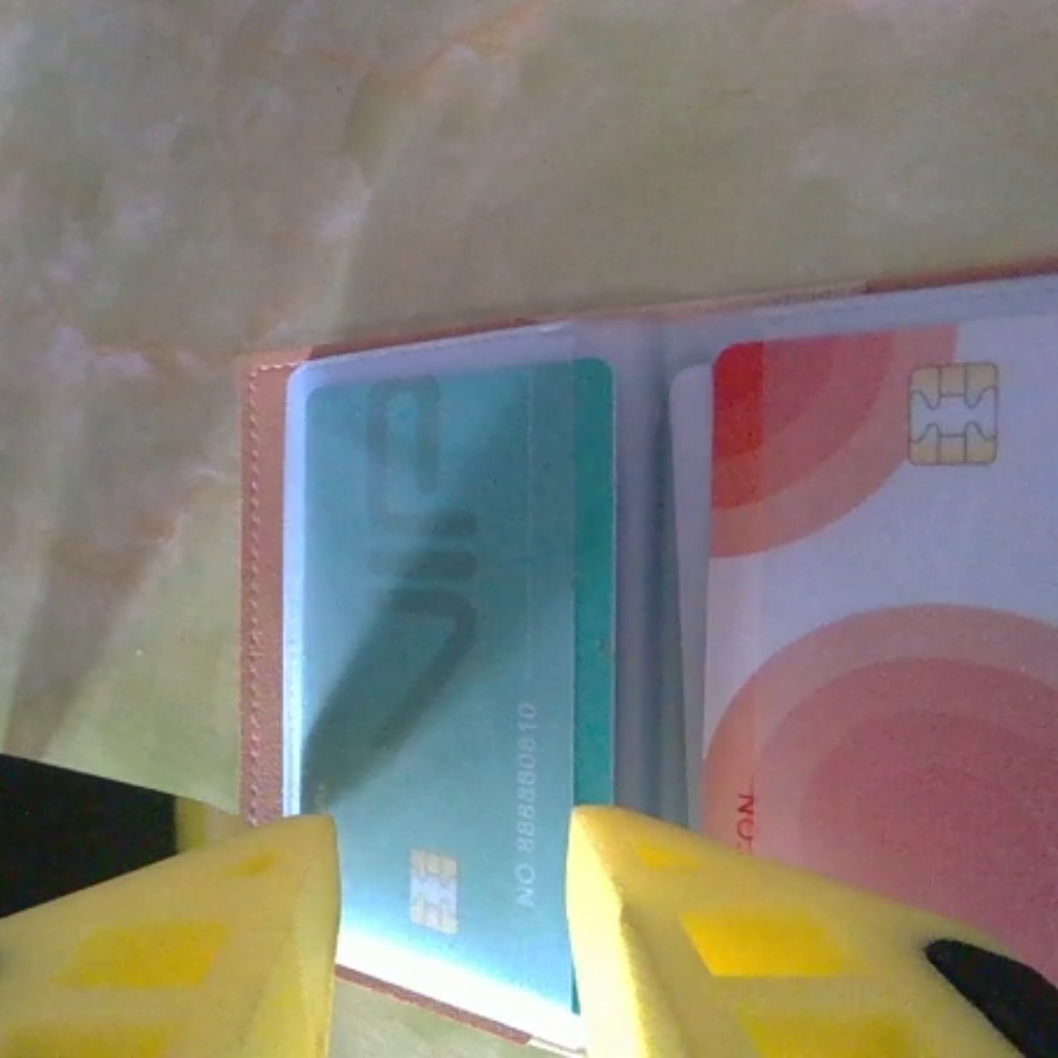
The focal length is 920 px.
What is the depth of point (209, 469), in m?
0.178
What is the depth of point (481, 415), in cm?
13.1
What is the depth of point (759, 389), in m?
0.113
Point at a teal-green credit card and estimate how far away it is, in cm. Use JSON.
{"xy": [448, 495], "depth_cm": 13.3}
